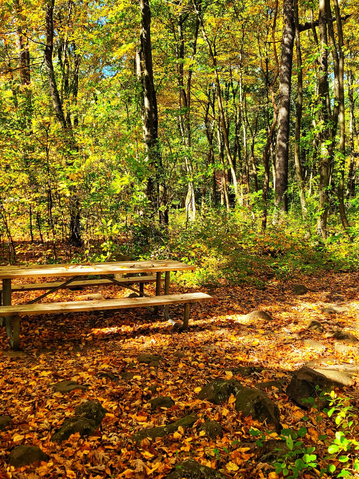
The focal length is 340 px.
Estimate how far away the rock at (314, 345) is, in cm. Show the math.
Edges: (305, 339), (323, 351)
Actual size ≈ 31.6 cm
Size in pixels = √((323 − 305)² + (351 − 339)²) = 22 px
Depth = focal length × actual size ÷ size in pixels = 340 × 31.6 ÷ 22 = 488.4 cm
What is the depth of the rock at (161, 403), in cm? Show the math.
Edges: (150, 405), (174, 401)
Actual size ≈ 24.5 cm
Size in pixels = √((174 − 150)² + (405 − 401)²) = 24 px
Depth = focal length × actual size ÷ size in pixels = 340 × 24.5 ÷ 24 = 347.1 cm
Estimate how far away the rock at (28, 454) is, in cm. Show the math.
Edges: (8, 462), (45, 453)
Actual size ≈ 28.4 cm
Size in pixels = √((45 − 8)² + (462 − 453)²) = 38 px
Depth = focal length × actual size ÷ size in pixels = 340 × 28.4 ÷ 38 = 254.1 cm
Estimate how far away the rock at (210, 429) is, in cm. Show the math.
Edges: (199, 429), (222, 429)
Actual size ≈ 20.7 cm
Size in pixels = 222 − 199 = 23 px
Depth = focal length × actual size ÷ size in pixels = 340 × 20.7 ÷ 23 = 306.0 cm
